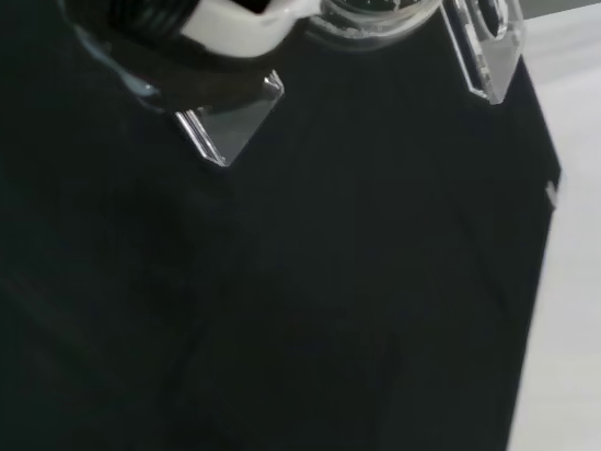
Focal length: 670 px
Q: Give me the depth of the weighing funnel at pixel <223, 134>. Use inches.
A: Roughly 17.4 inches.
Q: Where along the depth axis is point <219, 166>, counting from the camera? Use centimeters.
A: Point <219, 166> sits about 43.7 centimeters away.
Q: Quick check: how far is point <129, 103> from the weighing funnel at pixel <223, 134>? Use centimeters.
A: It's about 7.8 centimeters.
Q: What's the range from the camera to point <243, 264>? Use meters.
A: Around 0.449 meters.
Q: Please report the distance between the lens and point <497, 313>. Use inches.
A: Roughly 32.0 inches.
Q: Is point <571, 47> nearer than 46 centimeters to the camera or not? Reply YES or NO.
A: NO.
